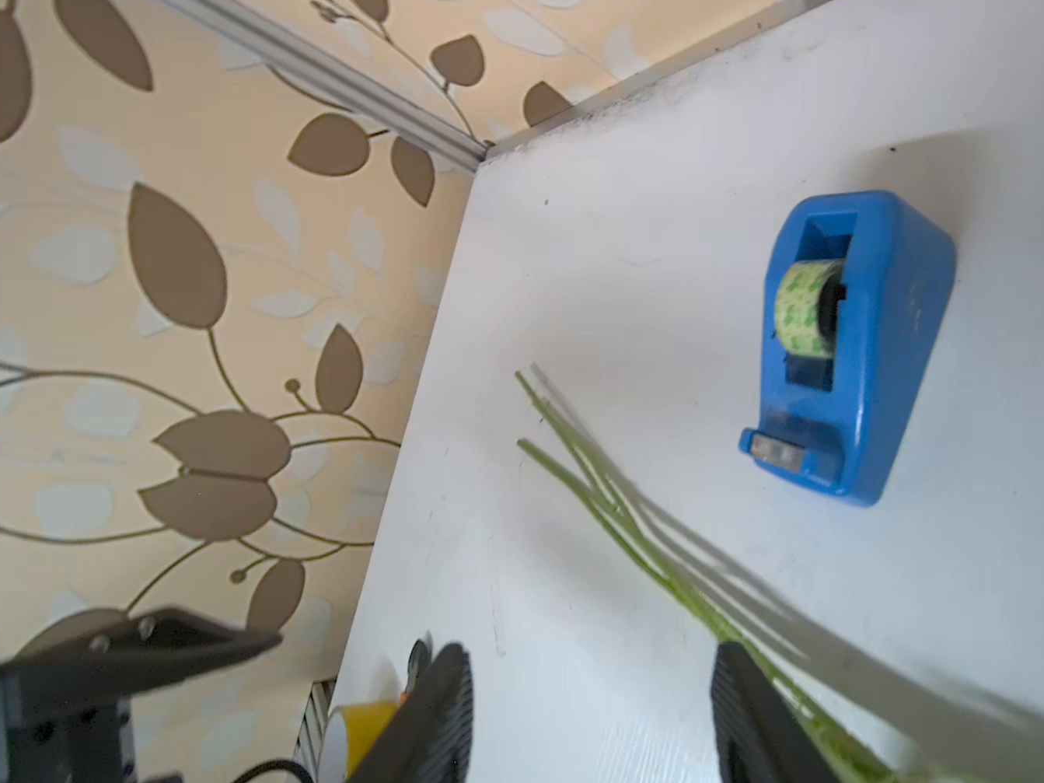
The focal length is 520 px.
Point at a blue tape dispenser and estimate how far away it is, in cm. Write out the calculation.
Location: (862, 267)
Opposite edges: (765, 312), (925, 366)
Apparent size = √((925 - 765)² + (366 - 312)²) = 169 px
Real size ≈ 6.6 cm
Distance from the camera = focal length · real size / apparent size = 520 · 6.6 / 169 = 20.3 cm
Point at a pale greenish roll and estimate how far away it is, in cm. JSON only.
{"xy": [800, 290], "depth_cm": 20.3}
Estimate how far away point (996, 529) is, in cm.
18.5
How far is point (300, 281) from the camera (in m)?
0.683
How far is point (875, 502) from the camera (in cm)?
21.5
